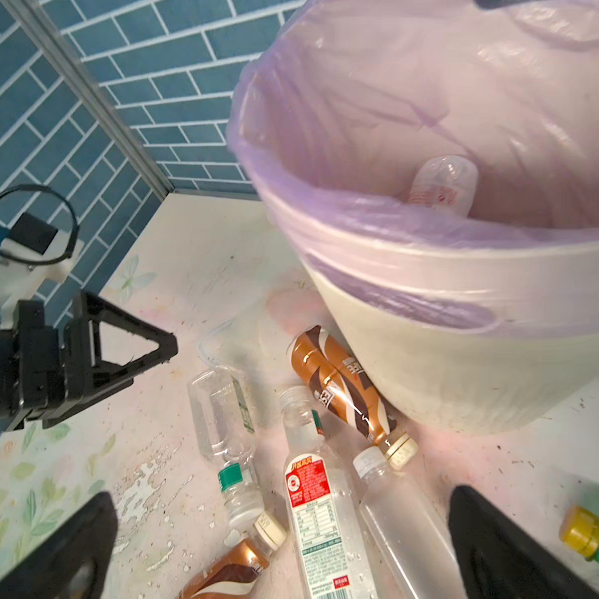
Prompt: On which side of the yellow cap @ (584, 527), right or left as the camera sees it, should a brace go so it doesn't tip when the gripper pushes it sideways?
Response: Right

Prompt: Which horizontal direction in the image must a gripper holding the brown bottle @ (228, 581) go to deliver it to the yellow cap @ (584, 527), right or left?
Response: Right

